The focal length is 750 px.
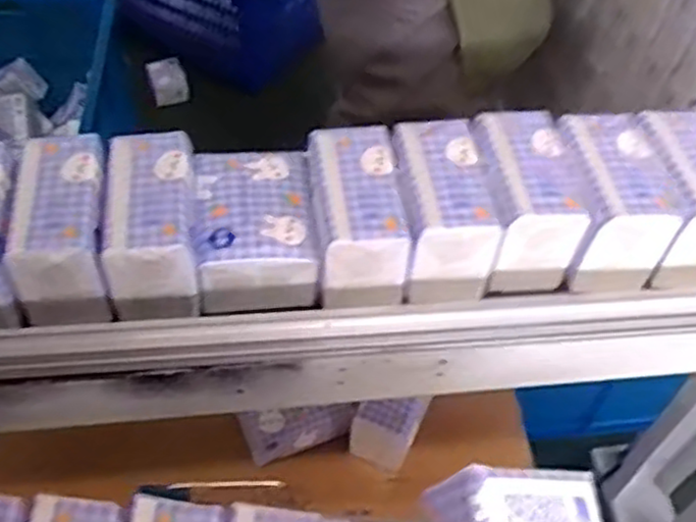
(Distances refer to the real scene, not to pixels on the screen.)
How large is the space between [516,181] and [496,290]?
9.0cm

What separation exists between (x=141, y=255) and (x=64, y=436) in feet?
1.733

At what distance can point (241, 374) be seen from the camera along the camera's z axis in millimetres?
571

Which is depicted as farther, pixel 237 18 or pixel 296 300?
pixel 237 18

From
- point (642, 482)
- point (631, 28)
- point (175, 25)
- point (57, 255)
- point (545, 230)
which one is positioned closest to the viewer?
point (57, 255)

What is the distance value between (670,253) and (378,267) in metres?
0.233

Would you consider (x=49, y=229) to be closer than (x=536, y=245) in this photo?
Yes

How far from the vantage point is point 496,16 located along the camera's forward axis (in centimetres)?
93.2

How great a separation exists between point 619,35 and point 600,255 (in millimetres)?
494

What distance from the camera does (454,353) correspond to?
0.585m

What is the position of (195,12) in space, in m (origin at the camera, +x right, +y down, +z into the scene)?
(-0.404, -0.656, 1.958)

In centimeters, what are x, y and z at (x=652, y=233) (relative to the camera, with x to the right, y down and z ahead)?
(22.5, -2.0, 56.3)

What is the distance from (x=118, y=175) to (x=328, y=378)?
0.225 meters

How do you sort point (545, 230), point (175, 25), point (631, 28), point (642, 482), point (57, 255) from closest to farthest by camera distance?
point (57, 255) → point (545, 230) → point (631, 28) → point (642, 482) → point (175, 25)

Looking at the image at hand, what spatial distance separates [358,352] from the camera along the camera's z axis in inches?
22.21

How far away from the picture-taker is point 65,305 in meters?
0.538

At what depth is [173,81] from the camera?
2.050 metres

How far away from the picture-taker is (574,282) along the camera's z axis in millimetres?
606

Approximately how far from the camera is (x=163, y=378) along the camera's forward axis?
1.827 feet

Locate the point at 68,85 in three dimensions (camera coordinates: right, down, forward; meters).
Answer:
(-0.637, -0.401, 1.676)

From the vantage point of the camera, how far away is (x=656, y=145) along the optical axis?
610mm

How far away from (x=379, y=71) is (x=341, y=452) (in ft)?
1.589

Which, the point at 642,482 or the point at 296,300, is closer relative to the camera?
the point at 296,300
